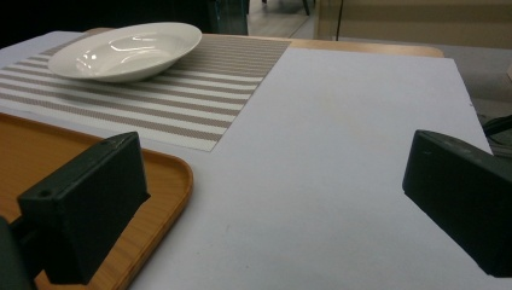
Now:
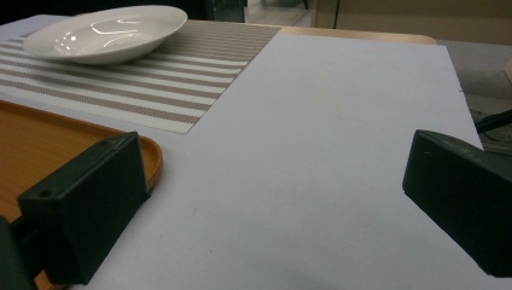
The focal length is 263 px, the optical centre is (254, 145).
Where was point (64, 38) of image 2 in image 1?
[85, 56]
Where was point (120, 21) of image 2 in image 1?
[135, 38]
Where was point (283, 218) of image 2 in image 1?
[311, 233]
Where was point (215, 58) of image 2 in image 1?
[230, 74]
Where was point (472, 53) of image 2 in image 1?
[474, 57]
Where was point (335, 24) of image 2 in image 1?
[337, 33]
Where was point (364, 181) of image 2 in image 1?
[385, 197]
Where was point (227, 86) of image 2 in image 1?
[245, 102]
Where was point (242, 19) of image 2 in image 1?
[244, 27]
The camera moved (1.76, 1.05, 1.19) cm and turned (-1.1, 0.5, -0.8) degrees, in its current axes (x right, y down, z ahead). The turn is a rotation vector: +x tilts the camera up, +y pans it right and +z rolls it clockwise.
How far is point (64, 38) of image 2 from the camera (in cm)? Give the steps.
Same point in image 1: (85, 56)
Lens distortion: small
With the camera's turn undone = (85, 56) rotated by (1.1, -0.5, 0.8) degrees = (82, 47)
Parallax in x = 82 - 64 = 18 px
Pixels from centre = 82 - 254 = -172 px
Depth = (focal length * move right - pixels from centre * move ahead) / parallax = (263 * 1.76 - (-172) * 1.19) / 18 = (462.88 - (-204.68)) / 18 = 667.56 / 18 = 37.1 cm
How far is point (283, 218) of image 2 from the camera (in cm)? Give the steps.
Same point in image 1: (311, 233)
Lens distortion: small
With the camera's turn undone = (311, 233) rotated by (1.1, -0.5, 0.8) degrees = (307, 228)
Parallax in x = 307 - 283 = 24 px
Pixels from centre = 307 - 254 = 53 px
Depth = (focal length * move right - pixels from centre * move ahead) / parallax = (263 * 1.76 - 53 * 1.19) / 24 = (462.88 - 63.07) / 24 = 399.81 / 24 = 16.7 cm
